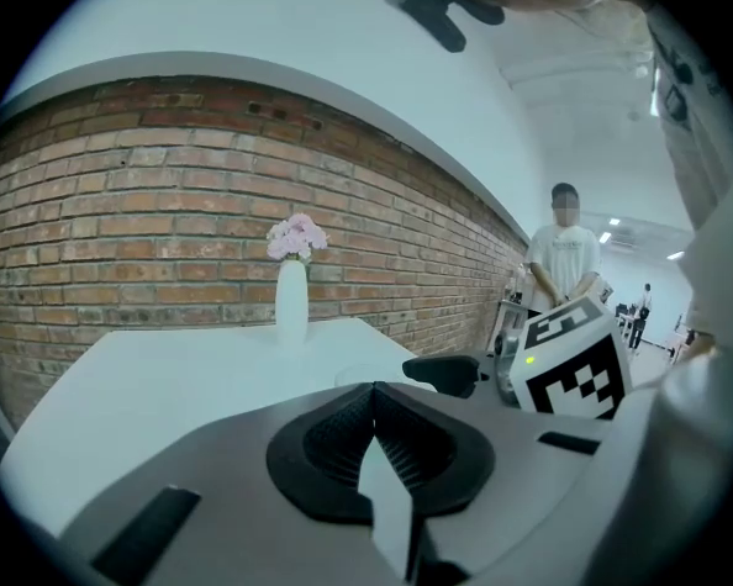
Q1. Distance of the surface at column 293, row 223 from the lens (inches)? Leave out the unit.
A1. 15.0

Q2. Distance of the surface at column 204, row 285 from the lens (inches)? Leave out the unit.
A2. 15.5

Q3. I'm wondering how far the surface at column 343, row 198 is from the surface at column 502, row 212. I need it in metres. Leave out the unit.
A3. 1.118

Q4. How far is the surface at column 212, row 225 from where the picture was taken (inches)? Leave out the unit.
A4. 14.8

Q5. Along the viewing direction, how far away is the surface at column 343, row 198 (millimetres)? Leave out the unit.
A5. 551

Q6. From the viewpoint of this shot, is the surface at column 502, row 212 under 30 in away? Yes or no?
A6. No

